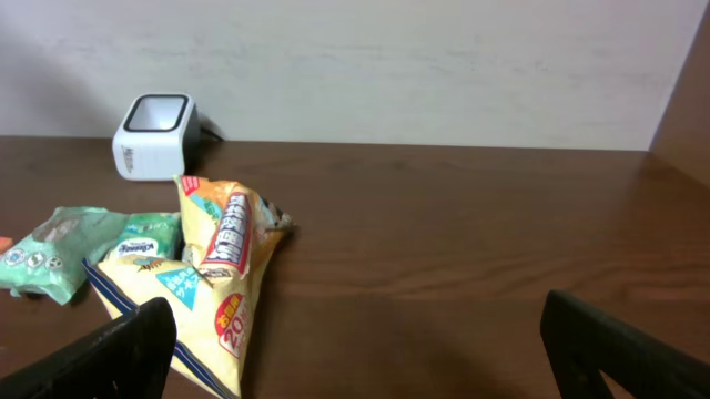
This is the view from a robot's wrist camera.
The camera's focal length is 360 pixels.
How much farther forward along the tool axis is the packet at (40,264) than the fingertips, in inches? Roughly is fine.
7 in.
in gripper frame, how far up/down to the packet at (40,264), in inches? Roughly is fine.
Down: 4 in.
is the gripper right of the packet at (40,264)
Yes.
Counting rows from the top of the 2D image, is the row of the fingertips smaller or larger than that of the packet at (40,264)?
Larger.
